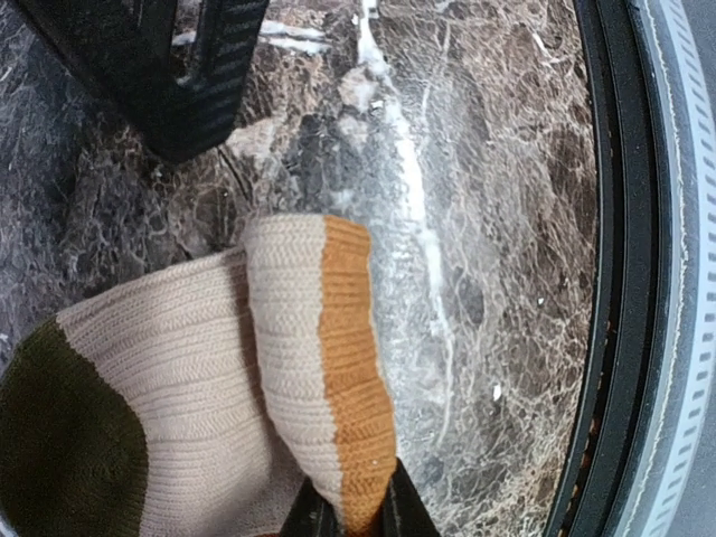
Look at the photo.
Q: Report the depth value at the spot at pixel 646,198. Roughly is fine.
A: It's 13 centimeters away.
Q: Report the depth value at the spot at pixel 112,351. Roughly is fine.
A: It's 8 centimeters away.
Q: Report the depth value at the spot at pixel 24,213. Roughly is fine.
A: It's 8 centimeters away.
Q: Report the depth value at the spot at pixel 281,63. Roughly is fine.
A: It's 10 centimeters away.
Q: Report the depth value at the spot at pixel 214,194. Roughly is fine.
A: It's 10 centimeters away.
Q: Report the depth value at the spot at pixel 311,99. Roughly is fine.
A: It's 10 centimeters away.
